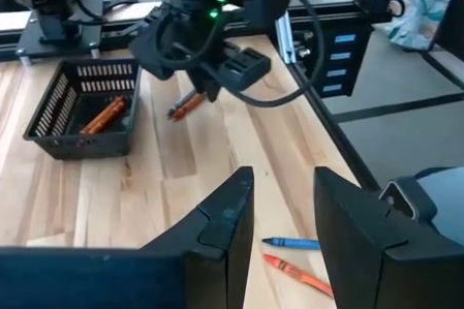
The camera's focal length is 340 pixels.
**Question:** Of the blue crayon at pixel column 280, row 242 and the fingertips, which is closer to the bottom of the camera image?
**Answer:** The blue crayon at pixel column 280, row 242

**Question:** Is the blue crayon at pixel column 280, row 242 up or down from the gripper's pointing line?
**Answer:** Down

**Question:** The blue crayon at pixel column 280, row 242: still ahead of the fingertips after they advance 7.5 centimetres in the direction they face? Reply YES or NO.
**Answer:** YES

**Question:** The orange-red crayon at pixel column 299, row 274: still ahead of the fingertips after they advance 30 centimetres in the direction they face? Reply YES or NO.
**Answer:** NO

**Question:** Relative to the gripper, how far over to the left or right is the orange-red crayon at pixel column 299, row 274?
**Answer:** Right: 3.0 centimetres

